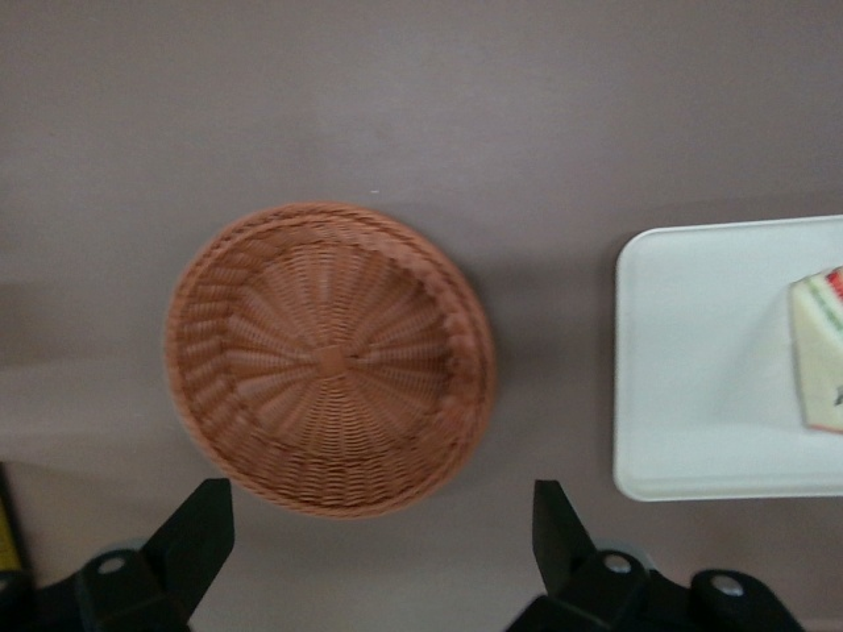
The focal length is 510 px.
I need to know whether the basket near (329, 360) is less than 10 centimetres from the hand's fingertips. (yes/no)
no

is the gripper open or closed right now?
The gripper is open.

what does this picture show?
A wrist camera view of a woven basket and a white tray with a pale wedge-shaped item on it, with black gripper fingers at the bottom.

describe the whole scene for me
A round, reddish-brown woven basket sits empty on a plain grey-brown surface. To its right is a white rectangular tray with rounded corners, holding a pale wedge-shaped item with red and green on it, both cut off by the frame. Two black gripper fingers come in from the bottom, and a bit of something black and yellow shows at the lower left edge.

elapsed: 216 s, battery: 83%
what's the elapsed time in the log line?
The elapsed time is 216 s.

